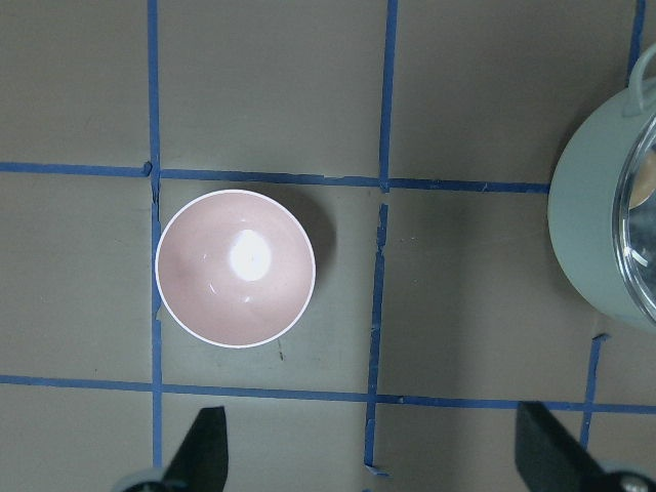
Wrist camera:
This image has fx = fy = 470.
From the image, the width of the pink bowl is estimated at 151 mm.
